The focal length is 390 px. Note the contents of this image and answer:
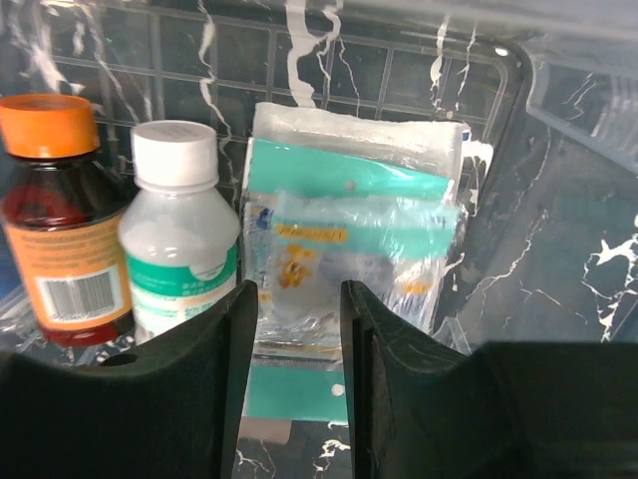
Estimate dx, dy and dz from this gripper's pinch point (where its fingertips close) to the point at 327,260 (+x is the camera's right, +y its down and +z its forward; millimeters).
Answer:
(11, -10, 2)

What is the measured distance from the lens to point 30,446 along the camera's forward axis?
3.3 centimetres

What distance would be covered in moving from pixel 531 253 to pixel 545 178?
3.9 centimetres

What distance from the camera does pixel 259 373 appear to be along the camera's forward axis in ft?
0.540

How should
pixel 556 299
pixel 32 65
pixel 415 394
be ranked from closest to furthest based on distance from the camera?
pixel 415 394 < pixel 32 65 < pixel 556 299

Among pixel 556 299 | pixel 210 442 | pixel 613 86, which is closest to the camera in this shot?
pixel 210 442

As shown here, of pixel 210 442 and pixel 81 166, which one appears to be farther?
pixel 81 166

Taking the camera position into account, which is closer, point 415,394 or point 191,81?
point 415,394

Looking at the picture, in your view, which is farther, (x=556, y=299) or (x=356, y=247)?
(x=556, y=299)

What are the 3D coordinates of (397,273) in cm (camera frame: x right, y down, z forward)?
(3.1, 1.2, 15.7)

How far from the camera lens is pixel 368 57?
0.482 feet

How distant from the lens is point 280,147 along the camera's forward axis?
14.0cm

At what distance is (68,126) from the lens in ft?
0.433

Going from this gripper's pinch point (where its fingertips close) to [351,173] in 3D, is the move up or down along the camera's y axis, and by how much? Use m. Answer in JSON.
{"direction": "up", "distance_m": 0.042}

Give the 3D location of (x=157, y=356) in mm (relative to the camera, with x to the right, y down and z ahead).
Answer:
(-31, 22, 75)

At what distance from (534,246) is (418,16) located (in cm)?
11.6

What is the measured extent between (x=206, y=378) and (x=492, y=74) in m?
0.145

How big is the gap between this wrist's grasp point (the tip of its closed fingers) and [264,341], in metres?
0.032

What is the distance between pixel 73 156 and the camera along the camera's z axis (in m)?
0.137

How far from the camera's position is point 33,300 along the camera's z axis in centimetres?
15.8

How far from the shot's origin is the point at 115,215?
0.496ft

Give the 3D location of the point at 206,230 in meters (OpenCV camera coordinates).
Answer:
(-0.041, -0.005, 0.144)

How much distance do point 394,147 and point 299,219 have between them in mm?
50

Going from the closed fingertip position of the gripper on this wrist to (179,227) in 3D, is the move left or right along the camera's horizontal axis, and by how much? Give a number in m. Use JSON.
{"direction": "left", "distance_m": 0.042}

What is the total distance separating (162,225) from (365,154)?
8.2 cm

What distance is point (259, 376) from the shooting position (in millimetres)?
165

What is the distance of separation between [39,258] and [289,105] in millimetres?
111
